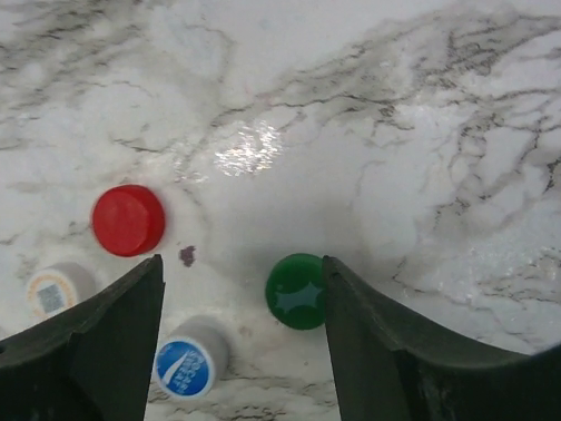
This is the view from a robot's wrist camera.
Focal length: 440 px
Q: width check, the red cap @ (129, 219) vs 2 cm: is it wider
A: Yes.
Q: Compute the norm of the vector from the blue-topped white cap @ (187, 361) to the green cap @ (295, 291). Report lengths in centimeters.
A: Roughly 5.6 cm.
